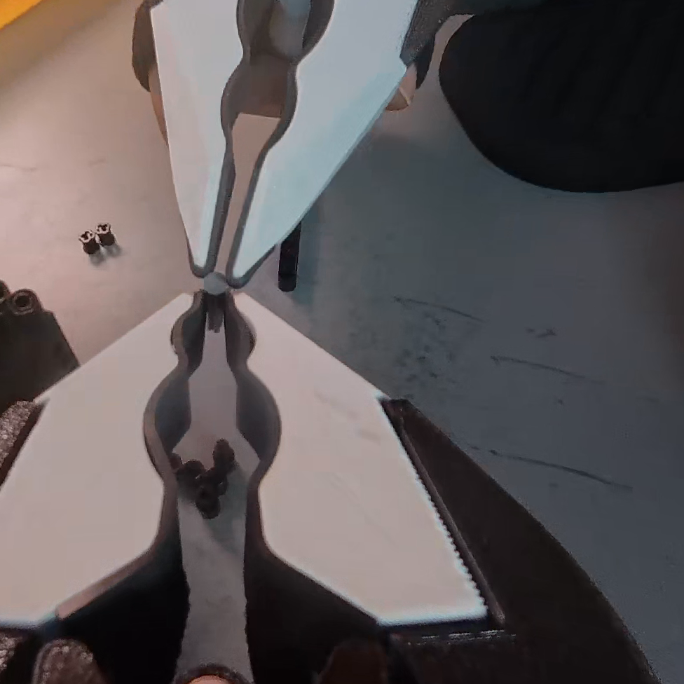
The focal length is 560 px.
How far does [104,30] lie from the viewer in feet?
1.052

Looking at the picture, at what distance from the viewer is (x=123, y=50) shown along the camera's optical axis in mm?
311

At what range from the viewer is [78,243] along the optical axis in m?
0.234

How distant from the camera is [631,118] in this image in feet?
0.878

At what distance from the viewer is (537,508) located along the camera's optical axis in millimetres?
193

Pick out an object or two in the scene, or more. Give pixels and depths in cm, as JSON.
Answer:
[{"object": "grey table", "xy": [499, 409], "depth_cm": 21.1}]

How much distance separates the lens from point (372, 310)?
229 mm

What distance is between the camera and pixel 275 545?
72 mm

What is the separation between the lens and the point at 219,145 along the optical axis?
0.419 ft

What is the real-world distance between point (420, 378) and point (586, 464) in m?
0.058

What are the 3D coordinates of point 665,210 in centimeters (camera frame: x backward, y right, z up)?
(-26.8, 12.8, 5.3)

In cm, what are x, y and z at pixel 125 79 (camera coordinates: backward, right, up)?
(-29.7, -12.1, 14.5)
